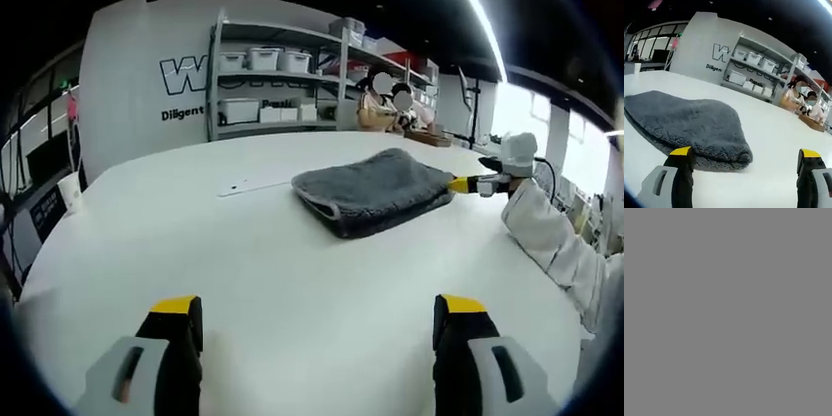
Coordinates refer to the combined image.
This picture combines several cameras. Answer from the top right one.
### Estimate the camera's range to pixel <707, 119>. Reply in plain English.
Depth: 17.3 centimeters.

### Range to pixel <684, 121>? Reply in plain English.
The camera is 15.3 centimeters from pixel <684, 121>.

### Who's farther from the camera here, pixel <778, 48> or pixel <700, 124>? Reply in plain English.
Probably pixel <778, 48>.

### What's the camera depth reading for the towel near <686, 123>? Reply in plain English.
Estimated at 15.2 centimeters.

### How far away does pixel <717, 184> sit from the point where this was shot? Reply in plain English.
Approximately 9.8 centimeters.

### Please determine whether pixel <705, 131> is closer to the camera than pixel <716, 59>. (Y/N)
Y

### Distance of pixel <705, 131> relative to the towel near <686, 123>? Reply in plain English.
Looks like 3.9 centimeters.

